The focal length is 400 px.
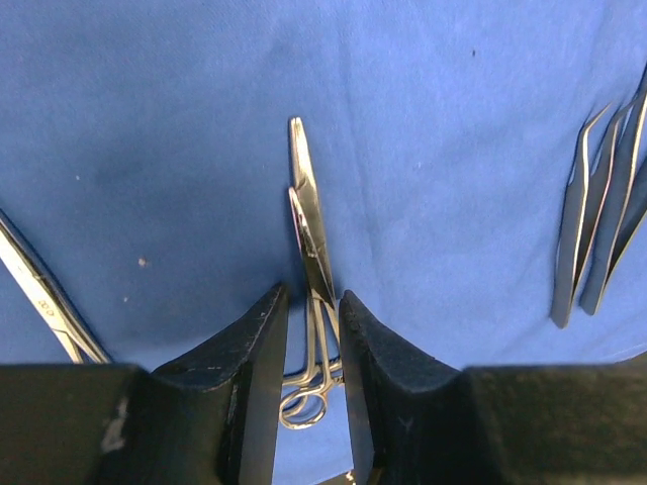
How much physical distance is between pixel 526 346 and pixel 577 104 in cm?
13.3

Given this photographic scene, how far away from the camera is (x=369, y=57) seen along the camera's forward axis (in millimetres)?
103

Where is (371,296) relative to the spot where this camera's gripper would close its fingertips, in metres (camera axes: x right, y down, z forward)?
(0.024, 0.001, 0.008)

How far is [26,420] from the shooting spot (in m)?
0.031

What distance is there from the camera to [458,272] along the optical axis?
16.1 centimetres

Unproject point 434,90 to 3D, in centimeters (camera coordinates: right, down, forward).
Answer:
(3.4, -4.4, 11.3)

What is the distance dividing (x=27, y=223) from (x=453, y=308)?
15.8cm

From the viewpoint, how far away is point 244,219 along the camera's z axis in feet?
0.398

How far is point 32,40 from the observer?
0.083 metres

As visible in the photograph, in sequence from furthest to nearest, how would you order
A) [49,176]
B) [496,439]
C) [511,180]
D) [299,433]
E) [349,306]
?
1. [299,433]
2. [511,180]
3. [349,306]
4. [49,176]
5. [496,439]

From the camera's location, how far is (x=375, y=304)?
0.160m

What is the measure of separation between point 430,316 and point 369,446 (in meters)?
0.115

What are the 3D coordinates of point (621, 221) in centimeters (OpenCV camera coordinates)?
(12.6, -1.0, 16.1)

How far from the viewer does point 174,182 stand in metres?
0.109

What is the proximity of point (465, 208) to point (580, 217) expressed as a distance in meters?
0.052

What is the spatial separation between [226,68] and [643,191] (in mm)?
166

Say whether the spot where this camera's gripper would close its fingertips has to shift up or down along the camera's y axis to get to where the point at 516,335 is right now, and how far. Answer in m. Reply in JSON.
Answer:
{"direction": "down", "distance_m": 0.028}

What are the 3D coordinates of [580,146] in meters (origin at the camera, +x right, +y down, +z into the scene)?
(0.094, -0.035, 0.138)

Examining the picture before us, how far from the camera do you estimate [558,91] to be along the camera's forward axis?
12.4cm

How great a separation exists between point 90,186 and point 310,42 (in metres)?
0.068

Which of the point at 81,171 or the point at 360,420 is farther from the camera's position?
the point at 81,171

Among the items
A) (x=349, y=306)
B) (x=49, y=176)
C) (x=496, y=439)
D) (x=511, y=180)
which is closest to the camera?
(x=496, y=439)

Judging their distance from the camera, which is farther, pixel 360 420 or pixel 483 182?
pixel 483 182

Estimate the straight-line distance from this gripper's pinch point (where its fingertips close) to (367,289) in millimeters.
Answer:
22

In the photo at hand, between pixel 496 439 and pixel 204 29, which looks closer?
pixel 496 439

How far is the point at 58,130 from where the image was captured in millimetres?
94

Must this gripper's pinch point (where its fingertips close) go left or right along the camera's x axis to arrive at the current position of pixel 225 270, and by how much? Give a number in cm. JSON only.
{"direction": "left", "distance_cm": 2.8}
